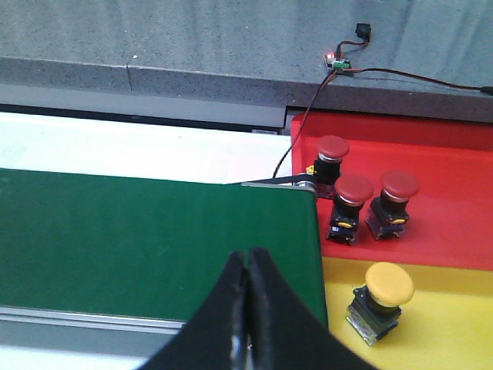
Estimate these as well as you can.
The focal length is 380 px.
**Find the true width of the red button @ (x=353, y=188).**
roughly 3.7 centimetres

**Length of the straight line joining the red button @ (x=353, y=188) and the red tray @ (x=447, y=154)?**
Around 25.2 centimetres, point to point.

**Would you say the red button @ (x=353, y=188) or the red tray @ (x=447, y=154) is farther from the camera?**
It's the red tray.

